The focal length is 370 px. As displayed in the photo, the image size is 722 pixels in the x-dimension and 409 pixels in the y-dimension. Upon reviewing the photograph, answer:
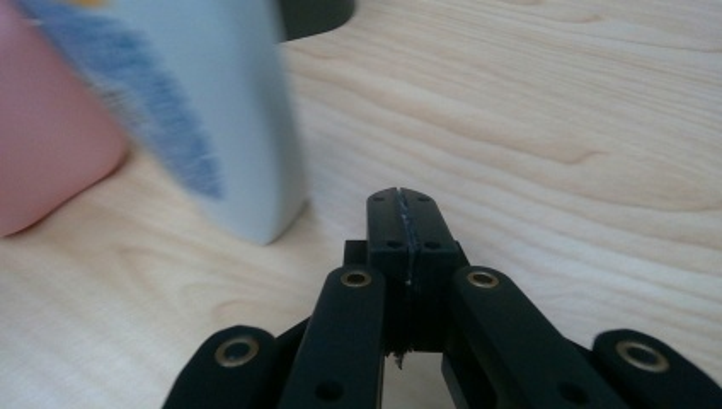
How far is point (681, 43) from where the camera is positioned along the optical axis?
0.193 meters

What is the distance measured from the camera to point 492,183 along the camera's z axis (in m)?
0.153

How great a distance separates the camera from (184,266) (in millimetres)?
138

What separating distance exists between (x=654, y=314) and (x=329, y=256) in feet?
0.377

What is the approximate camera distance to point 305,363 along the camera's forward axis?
5.3cm

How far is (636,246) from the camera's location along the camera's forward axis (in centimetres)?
13.8

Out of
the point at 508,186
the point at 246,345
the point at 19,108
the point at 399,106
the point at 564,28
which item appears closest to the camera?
the point at 246,345

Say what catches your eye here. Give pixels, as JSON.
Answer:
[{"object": "white bottle", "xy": [230, 111]}]

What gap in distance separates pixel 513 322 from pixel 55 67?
148 millimetres

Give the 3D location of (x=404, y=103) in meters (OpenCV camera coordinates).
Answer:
(0.021, -0.048, 0.176)

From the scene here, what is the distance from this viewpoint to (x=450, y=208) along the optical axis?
0.148m

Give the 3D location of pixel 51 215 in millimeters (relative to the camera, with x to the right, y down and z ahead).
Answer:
(-126, 5, 150)

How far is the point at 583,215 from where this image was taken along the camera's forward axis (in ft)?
0.476

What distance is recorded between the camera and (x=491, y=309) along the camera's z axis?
0.065m

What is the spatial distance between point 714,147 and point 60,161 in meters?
0.266

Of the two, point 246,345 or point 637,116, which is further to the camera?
point 637,116

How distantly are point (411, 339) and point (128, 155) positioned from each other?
0.150m

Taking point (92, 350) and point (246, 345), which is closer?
point (246, 345)
